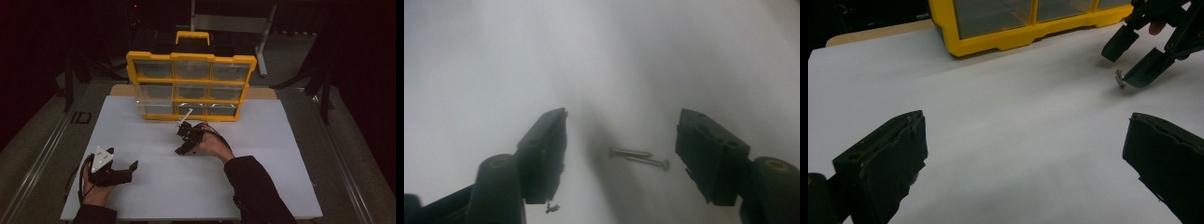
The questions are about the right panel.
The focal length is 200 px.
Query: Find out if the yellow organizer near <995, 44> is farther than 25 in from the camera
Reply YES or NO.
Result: NO
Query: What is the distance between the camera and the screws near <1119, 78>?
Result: About 10.0 in
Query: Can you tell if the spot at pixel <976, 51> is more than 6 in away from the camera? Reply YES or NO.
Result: YES
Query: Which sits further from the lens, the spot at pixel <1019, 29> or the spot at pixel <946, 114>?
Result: The spot at pixel <1019, 29>
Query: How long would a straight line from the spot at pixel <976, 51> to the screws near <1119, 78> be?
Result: About 7.6 in
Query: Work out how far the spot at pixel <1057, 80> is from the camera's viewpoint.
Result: About 10.1 in
